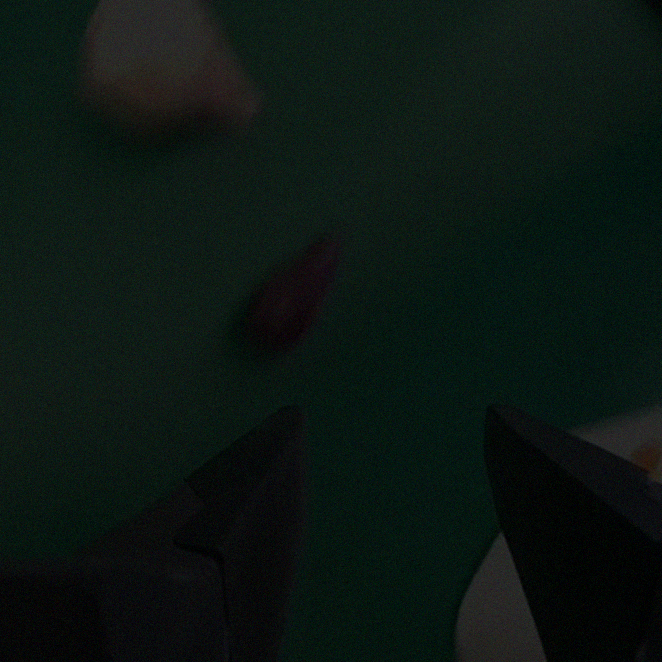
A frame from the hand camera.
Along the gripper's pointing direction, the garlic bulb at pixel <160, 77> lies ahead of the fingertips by 4.6 in.
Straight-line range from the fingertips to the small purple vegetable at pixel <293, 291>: 4.3 in.
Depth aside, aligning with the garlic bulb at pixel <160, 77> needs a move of 2.8 in to the left and 2.7 in up.
